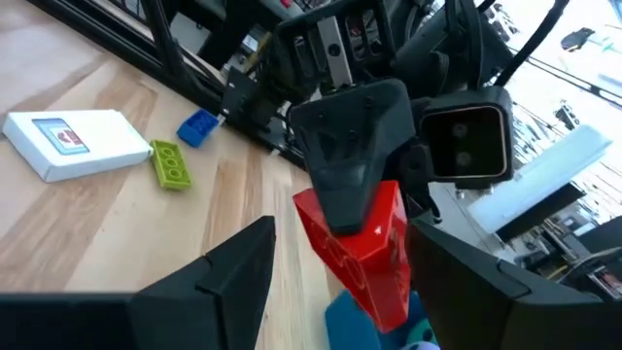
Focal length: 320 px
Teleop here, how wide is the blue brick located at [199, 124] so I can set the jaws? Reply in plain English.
3.2 cm or so.
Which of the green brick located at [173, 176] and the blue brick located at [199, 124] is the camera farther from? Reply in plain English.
The farther one is the blue brick.
